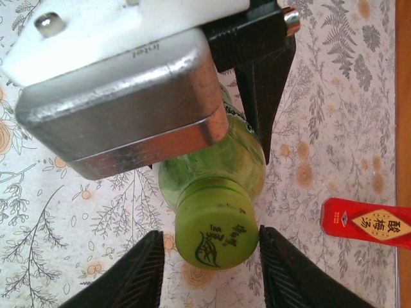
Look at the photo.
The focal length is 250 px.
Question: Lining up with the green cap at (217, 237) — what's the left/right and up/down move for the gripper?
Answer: Right: 0.2 centimetres, up: 0.9 centimetres.

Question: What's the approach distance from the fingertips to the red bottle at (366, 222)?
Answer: 19.5 centimetres.

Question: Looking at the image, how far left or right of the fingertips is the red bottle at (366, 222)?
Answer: Right: 21.9 centimetres.

